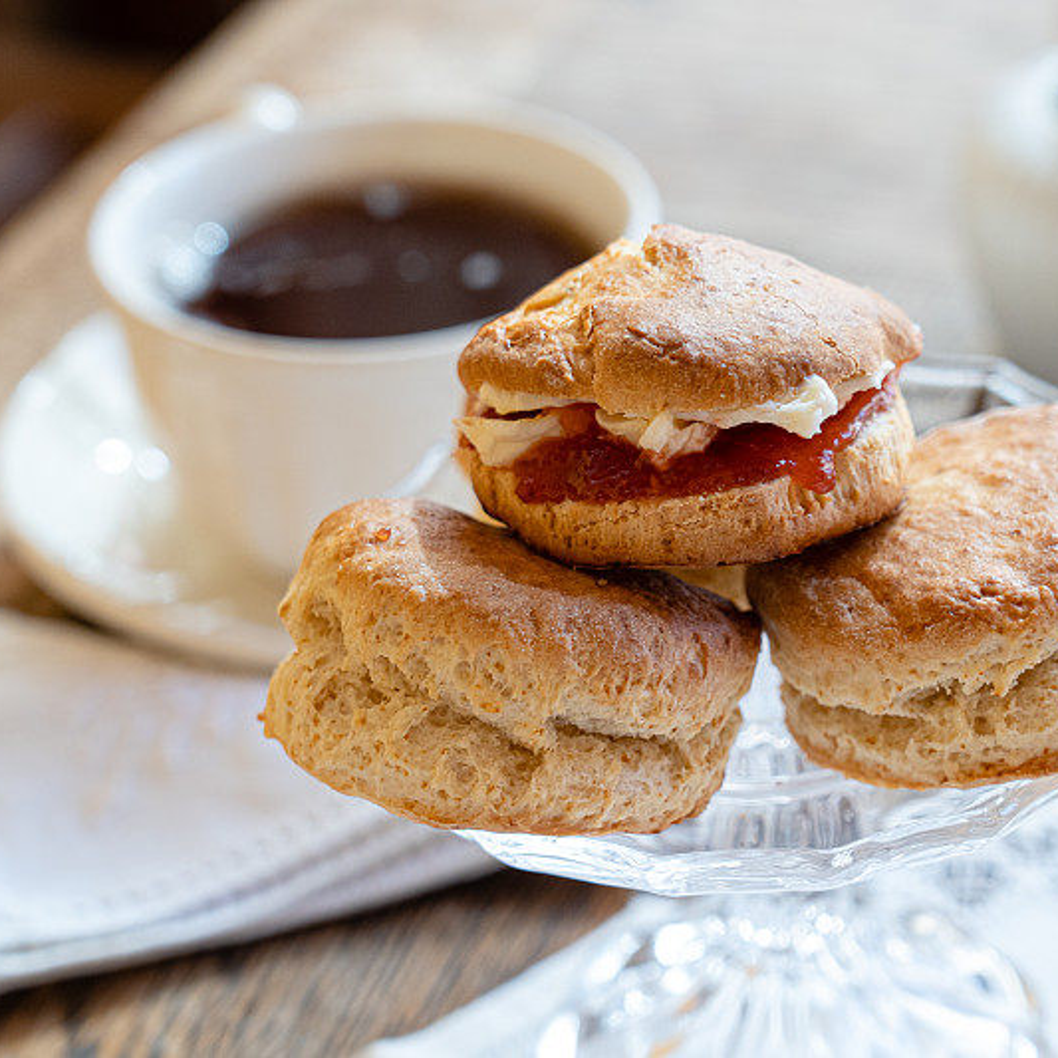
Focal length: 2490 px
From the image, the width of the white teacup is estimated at 92 millimetres.
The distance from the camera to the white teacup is 436 millimetres.
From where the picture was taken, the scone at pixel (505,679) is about 323 millimetres away.
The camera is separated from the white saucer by 487 millimetres.
